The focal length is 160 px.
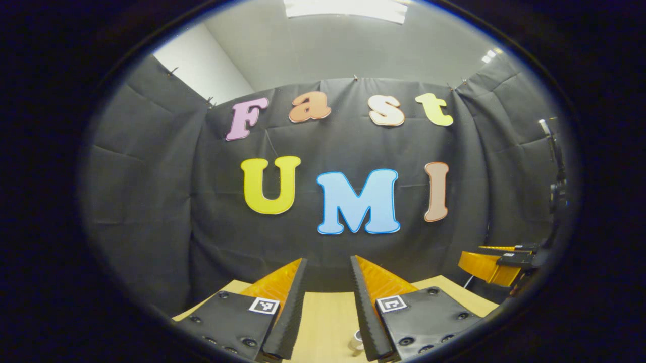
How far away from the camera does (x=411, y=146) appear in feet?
2.273

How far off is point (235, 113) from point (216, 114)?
231 mm

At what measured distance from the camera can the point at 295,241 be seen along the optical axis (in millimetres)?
720

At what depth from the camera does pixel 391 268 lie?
650mm

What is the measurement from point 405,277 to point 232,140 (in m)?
1.328

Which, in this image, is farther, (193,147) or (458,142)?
(193,147)

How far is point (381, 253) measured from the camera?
676 millimetres

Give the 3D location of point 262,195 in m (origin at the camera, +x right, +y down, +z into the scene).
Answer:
(-0.309, 0.060, 0.771)

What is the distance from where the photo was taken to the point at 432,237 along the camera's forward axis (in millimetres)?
658

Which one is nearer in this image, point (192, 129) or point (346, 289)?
point (346, 289)

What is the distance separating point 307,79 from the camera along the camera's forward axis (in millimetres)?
1505

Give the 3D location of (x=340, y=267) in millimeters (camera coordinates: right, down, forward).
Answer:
(84, 451, 681)

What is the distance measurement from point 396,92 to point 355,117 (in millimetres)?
338

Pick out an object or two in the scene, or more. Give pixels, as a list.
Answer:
- wooden desktop (325, 312)

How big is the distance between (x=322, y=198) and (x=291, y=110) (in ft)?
1.923

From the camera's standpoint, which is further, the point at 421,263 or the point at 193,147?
the point at 193,147

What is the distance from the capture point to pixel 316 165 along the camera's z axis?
775 mm

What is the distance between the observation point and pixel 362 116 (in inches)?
30.64
